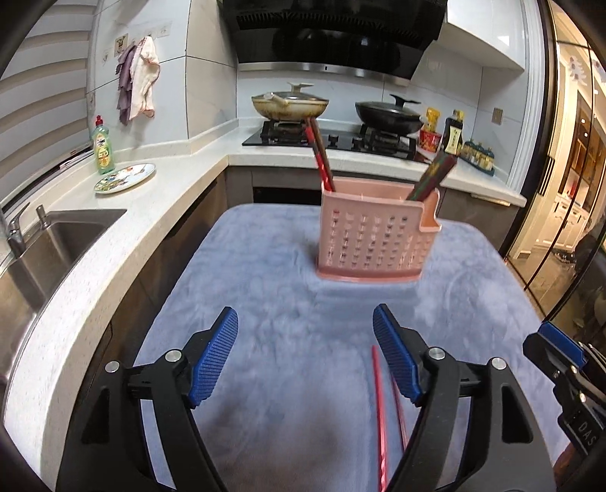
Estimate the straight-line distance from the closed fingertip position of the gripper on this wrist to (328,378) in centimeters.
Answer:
15.9

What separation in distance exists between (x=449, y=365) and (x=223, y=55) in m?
1.19

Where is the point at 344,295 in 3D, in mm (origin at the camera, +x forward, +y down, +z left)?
(338, 73, -60)

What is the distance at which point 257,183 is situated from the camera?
76.1 cm

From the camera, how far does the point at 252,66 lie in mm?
901

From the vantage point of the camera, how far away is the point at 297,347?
0.875 ft

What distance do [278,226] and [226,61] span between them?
0.93m

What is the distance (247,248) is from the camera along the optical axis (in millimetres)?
416

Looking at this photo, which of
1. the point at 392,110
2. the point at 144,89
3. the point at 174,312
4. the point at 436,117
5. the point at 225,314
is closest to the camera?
the point at 225,314

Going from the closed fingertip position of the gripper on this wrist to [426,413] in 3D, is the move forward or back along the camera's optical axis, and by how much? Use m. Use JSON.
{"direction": "back", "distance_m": 0.084}

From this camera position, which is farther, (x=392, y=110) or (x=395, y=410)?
(x=392, y=110)

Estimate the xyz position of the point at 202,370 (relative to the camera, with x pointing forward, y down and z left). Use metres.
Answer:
(0.072, 0.047, 0.038)

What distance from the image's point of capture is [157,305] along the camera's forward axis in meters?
0.38

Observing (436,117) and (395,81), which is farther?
(436,117)

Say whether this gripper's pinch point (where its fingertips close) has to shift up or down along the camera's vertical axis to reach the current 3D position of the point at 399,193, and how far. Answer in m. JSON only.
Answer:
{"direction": "up", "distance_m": 0.116}

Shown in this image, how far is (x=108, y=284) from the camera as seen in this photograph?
0.23 meters

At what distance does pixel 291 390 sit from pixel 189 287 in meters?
0.22

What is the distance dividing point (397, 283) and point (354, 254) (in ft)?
0.32

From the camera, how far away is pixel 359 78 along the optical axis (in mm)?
973

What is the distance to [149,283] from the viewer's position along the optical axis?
1.167ft

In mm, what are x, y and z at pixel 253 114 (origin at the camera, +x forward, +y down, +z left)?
(1115, -718, 276)

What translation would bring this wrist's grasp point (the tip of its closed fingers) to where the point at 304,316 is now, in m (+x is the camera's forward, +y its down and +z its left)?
(0.175, 0.061, -0.002)

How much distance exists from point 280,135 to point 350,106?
499 mm

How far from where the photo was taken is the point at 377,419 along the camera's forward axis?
7.54 inches

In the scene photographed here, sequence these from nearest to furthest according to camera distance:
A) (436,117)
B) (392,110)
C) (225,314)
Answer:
(225,314), (392,110), (436,117)

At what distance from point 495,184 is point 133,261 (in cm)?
129.5

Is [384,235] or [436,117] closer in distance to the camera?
[384,235]
